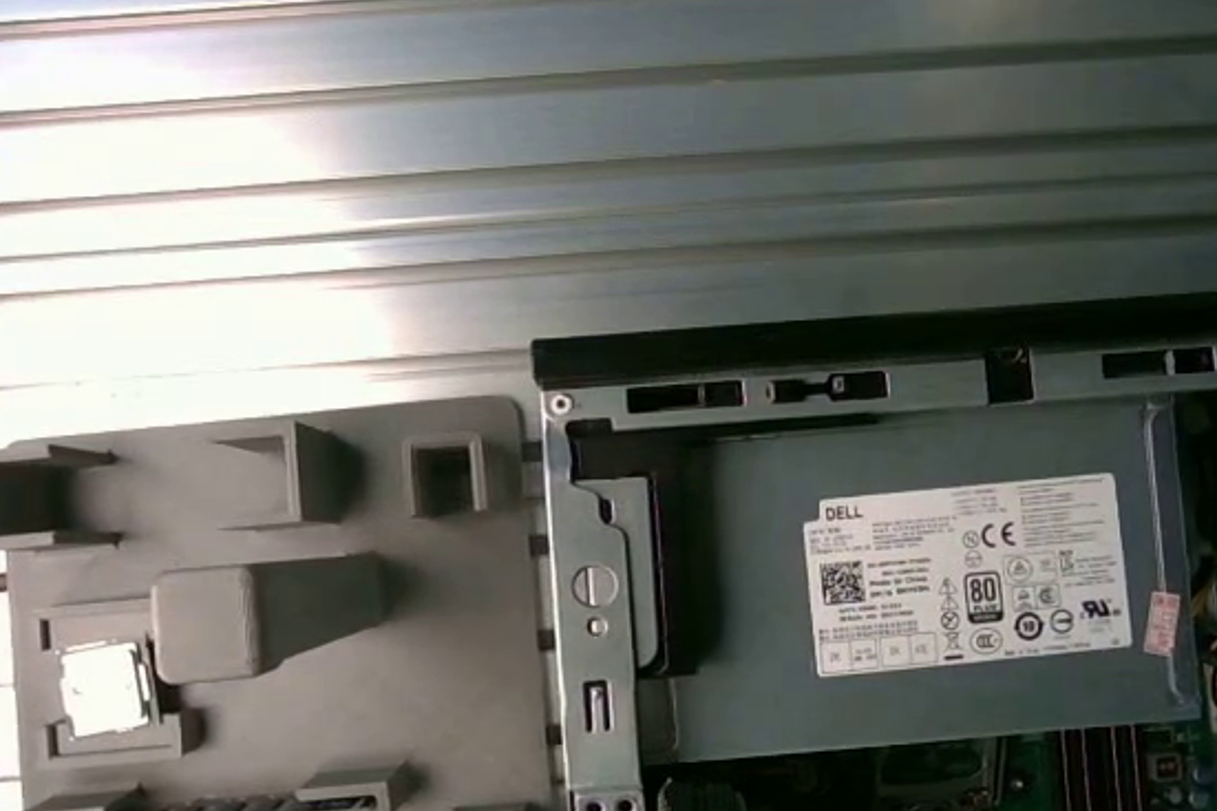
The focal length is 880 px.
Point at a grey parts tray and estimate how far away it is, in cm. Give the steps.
Position in the image: (270, 734)
Endpoints: (17, 695), (538, 641)
Size in the image = √((538 - 17)² + (695 - 641)²) = 524 px
True size ≈ 21.7 cm
Distance from the camera = focal length · true size / size in the image = 880 · 21.7 / 524 = 36.4 cm
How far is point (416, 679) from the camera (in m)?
0.361
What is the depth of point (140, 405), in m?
0.372
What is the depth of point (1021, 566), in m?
0.211
